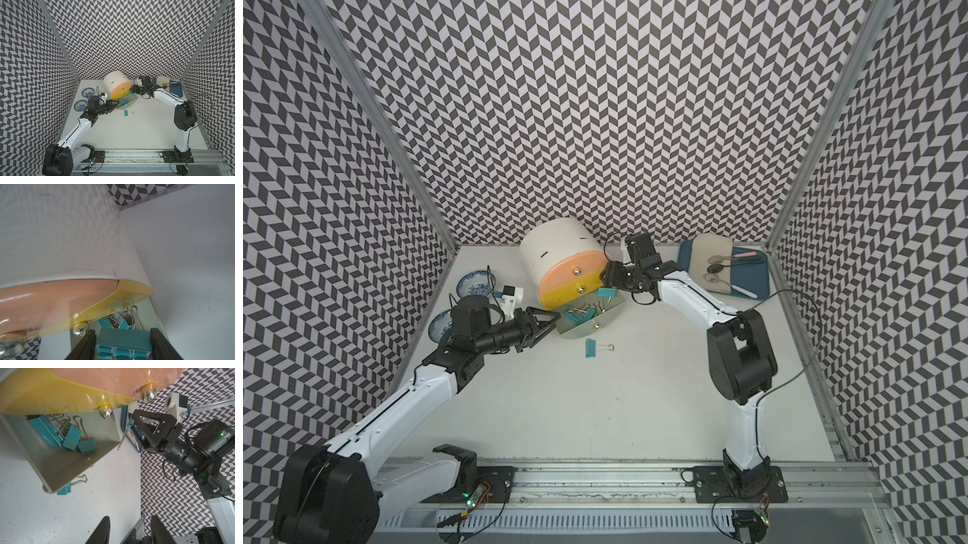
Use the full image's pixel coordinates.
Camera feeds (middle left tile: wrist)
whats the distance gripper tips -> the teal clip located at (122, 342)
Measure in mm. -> 15 mm.
